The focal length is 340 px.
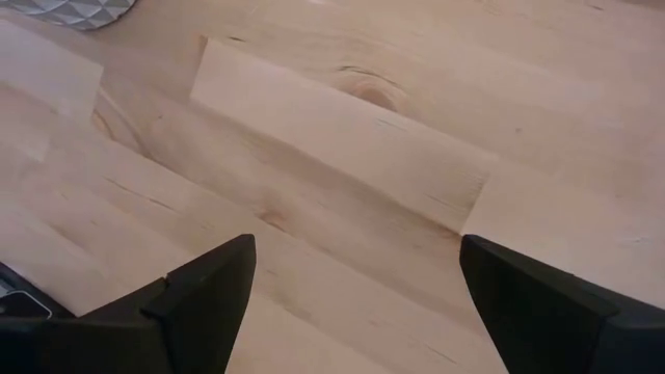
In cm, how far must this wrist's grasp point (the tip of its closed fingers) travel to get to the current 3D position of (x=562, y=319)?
5.6

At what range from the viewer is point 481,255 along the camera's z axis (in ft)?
0.31

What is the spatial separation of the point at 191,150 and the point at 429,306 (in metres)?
0.18

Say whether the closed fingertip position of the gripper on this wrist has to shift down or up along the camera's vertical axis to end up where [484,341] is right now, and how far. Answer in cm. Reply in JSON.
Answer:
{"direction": "down", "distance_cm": 6.4}

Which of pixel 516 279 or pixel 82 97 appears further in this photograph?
pixel 82 97

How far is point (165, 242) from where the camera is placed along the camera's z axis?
24.1 cm

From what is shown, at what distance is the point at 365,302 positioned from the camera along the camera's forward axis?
20.0 centimetres

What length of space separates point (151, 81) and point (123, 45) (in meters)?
0.04

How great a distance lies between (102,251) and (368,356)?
0.21 meters

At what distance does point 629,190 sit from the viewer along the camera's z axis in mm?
158

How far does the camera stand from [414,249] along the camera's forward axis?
0.622ft

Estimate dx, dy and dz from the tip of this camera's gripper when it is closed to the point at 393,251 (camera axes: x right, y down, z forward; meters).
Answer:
(0.026, 0.017, 0.084)

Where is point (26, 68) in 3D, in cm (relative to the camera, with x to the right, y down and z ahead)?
(-24.4, -9.7, 27.0)

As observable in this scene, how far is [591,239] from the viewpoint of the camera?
0.16 metres

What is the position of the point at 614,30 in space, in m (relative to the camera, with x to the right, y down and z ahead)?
(0.132, -0.073, 0.155)

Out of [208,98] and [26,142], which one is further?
[26,142]

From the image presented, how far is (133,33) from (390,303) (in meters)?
0.25

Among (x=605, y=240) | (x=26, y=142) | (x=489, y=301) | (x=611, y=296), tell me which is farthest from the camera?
(x=26, y=142)

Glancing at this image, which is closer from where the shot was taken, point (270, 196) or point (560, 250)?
point (560, 250)

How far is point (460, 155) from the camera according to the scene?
179mm

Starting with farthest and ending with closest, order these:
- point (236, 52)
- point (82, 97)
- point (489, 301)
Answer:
point (82, 97), point (236, 52), point (489, 301)

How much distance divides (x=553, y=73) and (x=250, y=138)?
169mm

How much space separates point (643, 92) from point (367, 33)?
134 mm

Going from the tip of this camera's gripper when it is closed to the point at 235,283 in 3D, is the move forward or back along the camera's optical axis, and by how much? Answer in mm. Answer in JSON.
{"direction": "back", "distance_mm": 20}

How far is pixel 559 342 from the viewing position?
6.8 cm

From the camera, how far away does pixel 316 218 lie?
206 mm

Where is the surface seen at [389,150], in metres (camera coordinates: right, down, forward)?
(0.033, -0.022, 0.189)
